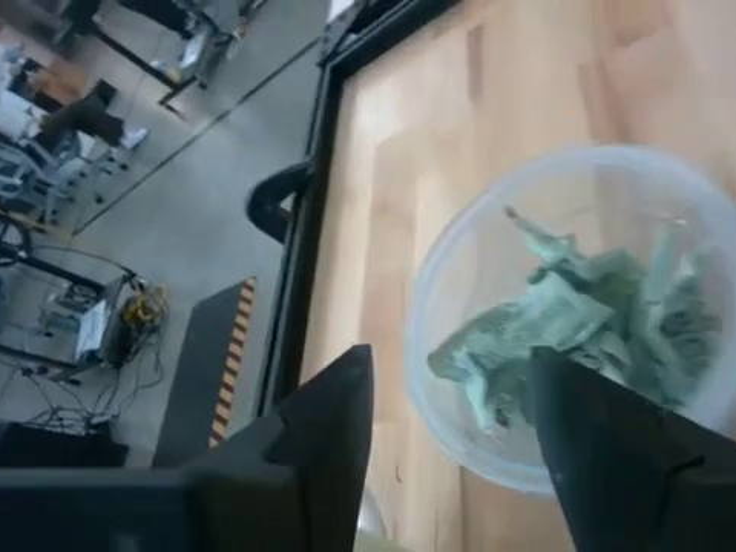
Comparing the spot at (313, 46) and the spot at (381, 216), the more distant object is the spot at (313, 46).
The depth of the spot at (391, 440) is two hundred sixty-seven millimetres.
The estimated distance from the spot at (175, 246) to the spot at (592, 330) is three thousand one hundred twenty-nine millimetres.
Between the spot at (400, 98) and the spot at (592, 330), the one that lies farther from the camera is the spot at (400, 98).
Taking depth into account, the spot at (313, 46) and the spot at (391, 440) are three thousand nineteen millimetres apart.
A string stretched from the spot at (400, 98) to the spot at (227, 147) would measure two thousand nine hundred forty millimetres.
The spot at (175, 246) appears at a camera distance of three thousand twenty-three millimetres.
